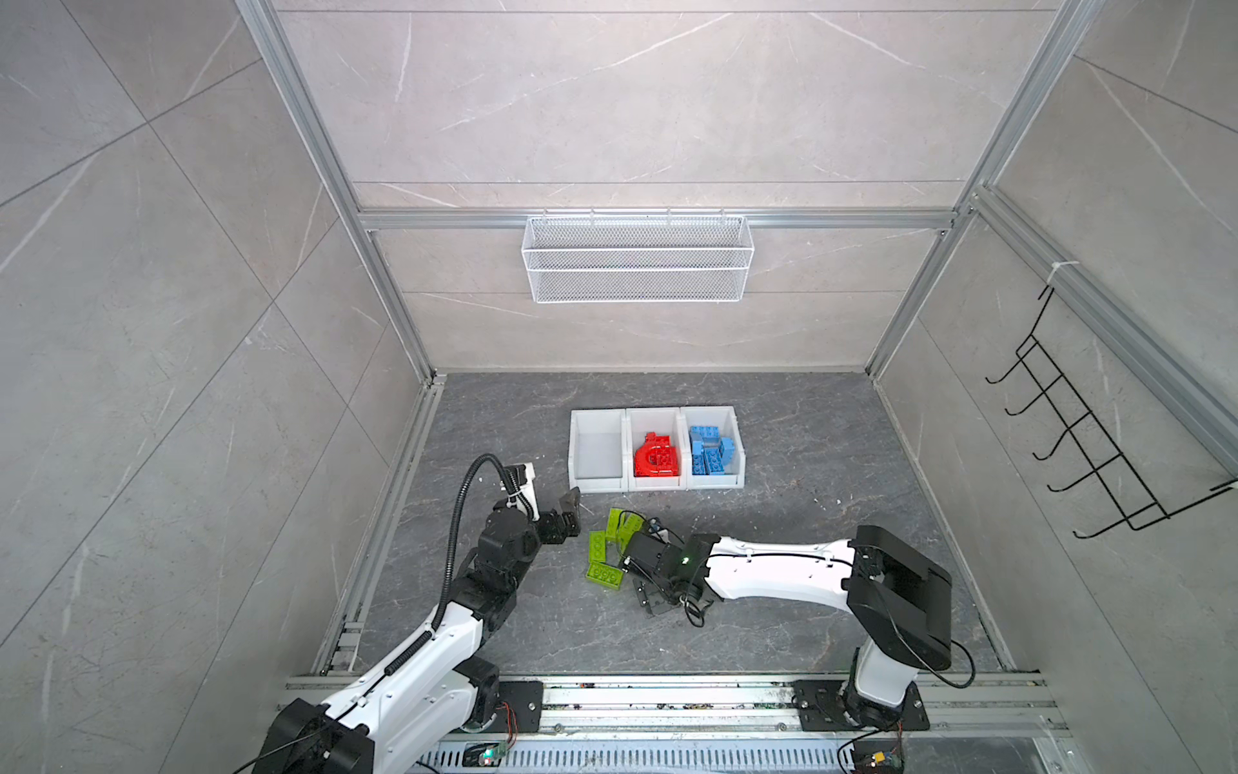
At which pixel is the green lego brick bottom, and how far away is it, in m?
(603, 573), 0.872 m
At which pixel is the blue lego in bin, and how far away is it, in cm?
(699, 464), 102.1 cm
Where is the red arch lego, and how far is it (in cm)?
(656, 456), 101.5 cm
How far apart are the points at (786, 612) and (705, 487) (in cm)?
27.6
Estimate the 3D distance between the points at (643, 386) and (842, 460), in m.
0.499
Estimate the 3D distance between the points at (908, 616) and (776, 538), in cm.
49.5
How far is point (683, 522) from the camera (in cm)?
95.9
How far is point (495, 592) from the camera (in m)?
0.629
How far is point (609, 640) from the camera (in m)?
0.820
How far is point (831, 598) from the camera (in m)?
0.491
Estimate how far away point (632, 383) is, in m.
1.210
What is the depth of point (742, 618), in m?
0.843
